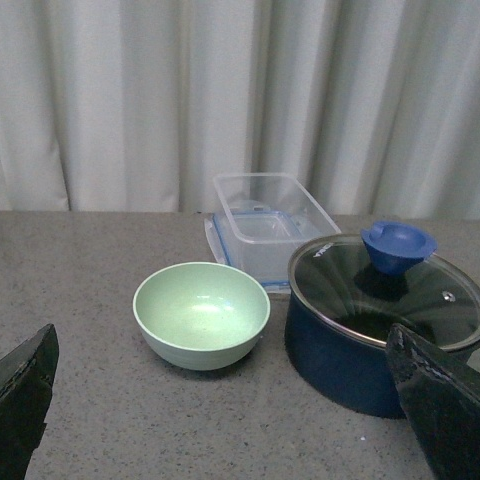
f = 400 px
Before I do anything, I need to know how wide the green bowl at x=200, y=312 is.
0.130 m

